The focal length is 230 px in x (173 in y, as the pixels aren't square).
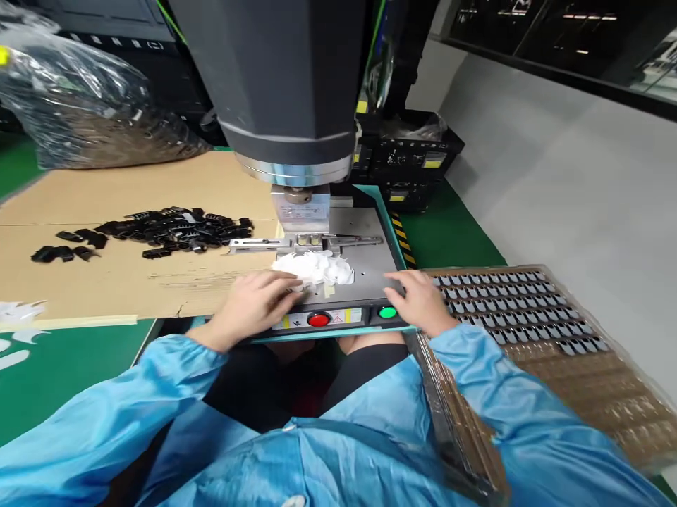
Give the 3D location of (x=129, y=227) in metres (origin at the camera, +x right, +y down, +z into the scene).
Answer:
(-0.440, -0.074, 0.528)

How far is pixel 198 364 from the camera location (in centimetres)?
30.0

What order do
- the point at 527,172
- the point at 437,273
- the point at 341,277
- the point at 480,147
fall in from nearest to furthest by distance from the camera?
the point at 341,277 → the point at 437,273 → the point at 527,172 → the point at 480,147

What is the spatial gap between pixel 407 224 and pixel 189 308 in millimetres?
1690

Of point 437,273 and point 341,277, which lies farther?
point 437,273

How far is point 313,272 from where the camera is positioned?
47.0cm

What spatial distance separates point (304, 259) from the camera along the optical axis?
0.495m

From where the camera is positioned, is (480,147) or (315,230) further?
(480,147)

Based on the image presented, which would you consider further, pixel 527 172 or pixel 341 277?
pixel 527 172

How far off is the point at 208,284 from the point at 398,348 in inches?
18.74

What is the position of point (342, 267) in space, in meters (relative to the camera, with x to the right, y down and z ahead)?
(0.012, 0.040, 0.492)

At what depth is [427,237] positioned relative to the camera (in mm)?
1805

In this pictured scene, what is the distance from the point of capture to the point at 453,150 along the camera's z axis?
116.5cm

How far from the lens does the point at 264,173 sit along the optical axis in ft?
0.943

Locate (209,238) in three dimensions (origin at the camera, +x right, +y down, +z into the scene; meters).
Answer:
(-0.273, -0.044, 0.515)

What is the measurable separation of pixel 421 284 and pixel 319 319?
223 millimetres

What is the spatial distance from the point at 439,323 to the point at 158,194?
3.334 ft

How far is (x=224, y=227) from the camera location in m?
0.532

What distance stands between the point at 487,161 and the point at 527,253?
1.085 metres

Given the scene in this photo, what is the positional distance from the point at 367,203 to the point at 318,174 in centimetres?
40.4

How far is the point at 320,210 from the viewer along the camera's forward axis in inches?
14.12

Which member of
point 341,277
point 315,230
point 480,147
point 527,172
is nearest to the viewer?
point 315,230

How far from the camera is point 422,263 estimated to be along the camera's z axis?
1589 millimetres
